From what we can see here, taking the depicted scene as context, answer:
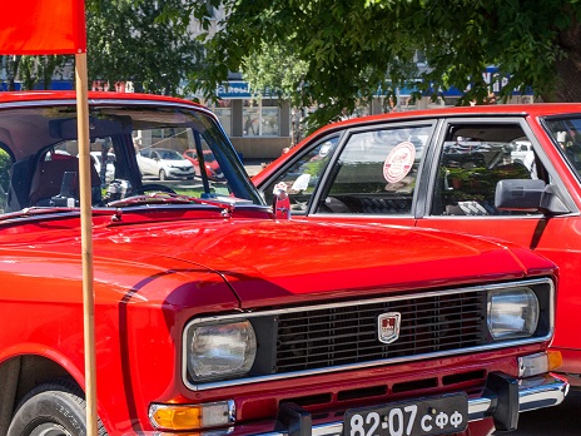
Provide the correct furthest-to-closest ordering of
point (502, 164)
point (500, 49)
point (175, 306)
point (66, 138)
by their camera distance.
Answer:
point (500, 49) > point (502, 164) > point (66, 138) > point (175, 306)

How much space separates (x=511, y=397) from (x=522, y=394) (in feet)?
0.47

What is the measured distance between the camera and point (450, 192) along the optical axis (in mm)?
8354

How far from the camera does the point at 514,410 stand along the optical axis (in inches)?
214

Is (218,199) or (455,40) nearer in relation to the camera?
(218,199)

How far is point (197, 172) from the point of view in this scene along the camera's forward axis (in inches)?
257

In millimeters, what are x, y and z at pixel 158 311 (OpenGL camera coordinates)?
(-424, -299, -4648)

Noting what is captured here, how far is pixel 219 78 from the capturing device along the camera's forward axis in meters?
17.4

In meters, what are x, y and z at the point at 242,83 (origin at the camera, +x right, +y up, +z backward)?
(-2.52, 7.04, -75.60)

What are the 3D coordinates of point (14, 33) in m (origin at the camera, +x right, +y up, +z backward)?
(-0.96, 0.64, -4.97)

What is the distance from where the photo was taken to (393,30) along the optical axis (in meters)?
16.1

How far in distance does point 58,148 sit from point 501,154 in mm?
3048

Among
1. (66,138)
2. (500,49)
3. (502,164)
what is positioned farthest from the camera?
(500,49)

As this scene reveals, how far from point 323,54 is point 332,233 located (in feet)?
36.1

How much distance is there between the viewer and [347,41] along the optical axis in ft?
54.8

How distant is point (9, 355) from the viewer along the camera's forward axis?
17.1ft

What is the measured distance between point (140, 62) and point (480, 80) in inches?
1692

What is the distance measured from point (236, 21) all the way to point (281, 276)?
12235 millimetres

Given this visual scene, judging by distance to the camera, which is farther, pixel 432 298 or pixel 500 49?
pixel 500 49

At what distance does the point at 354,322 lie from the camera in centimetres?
509

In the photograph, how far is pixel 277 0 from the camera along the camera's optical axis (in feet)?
53.8

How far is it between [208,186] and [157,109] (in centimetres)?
43
